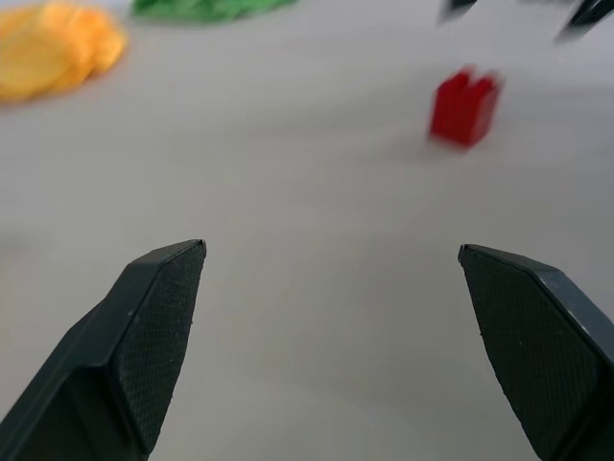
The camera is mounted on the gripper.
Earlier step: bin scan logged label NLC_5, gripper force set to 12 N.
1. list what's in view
gripper fingers, red block, yellow-orange item, green crumpled item, dark shapes at top right, pale surface
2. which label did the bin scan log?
The bin scan logged label NLC_5.
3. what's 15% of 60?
9
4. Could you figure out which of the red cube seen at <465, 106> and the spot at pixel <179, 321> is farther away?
The red cube seen at <465, 106> lies farther out.
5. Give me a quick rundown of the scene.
Wrist view over a pale, mostly empty surface, with two dark gripper fingers open at the bottom corners. A few brightly coloured items sit toward the top, blurry and partly cut off. Nothing is between the fingers.
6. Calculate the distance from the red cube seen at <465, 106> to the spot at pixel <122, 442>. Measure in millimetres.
Approximately 268 millimetres.
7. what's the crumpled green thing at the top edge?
It looks like a piece of bunched-up green material, possibly cloth or plastic, but it's cut off and too blurry to say for sure.
